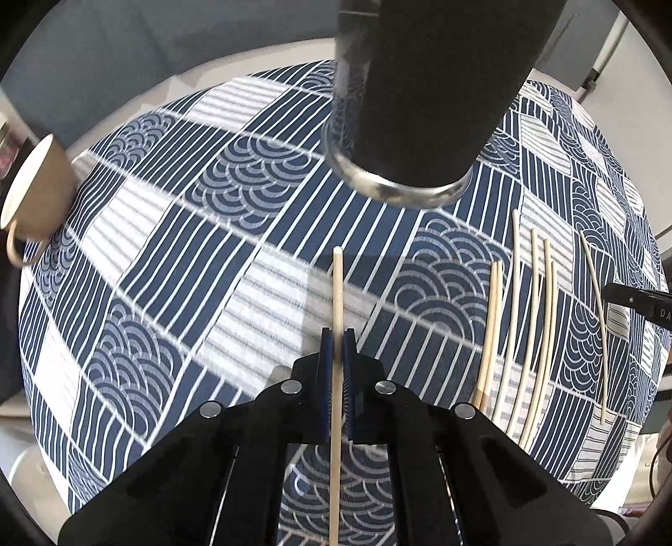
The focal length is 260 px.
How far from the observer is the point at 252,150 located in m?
0.165

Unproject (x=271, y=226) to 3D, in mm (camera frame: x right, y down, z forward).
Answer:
(-37, -28, 147)

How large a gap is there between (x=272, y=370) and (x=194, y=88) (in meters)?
0.345

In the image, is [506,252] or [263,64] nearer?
[506,252]

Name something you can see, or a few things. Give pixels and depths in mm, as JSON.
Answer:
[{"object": "single black tumbler", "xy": [419, 105], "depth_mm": 93}, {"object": "blue-and-white patterned cloth", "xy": [176, 269], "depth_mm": 135}]

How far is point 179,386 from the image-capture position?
114mm

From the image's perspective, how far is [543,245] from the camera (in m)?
0.156

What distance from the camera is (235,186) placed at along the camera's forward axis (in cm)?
15.5

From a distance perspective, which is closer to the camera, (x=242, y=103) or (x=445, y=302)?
(x=445, y=302)

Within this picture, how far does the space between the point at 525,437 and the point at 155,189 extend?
316 millimetres

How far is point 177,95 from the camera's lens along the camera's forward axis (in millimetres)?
231

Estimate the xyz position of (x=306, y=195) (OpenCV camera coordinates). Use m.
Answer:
(-0.017, -0.049, 0.155)

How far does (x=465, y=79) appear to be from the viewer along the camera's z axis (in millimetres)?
73

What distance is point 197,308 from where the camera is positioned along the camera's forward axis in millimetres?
129

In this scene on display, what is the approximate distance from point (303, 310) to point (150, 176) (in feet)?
0.537

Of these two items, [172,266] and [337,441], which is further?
[172,266]

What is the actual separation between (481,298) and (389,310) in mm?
61

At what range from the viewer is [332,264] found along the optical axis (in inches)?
5.56
